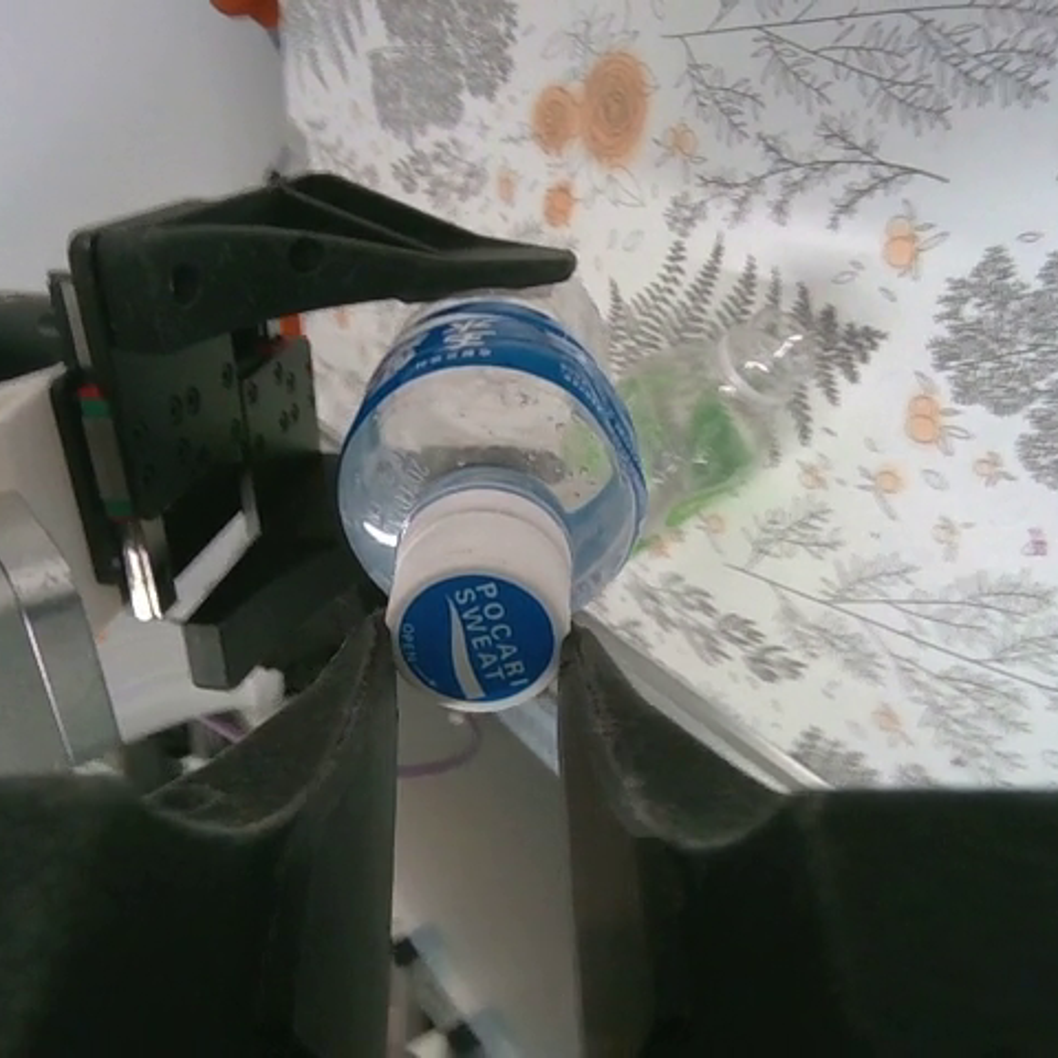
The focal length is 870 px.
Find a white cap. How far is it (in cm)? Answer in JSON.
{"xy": [483, 571], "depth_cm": 13.1}
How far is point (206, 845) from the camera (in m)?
0.044
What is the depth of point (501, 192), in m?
0.458
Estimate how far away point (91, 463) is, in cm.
18.3
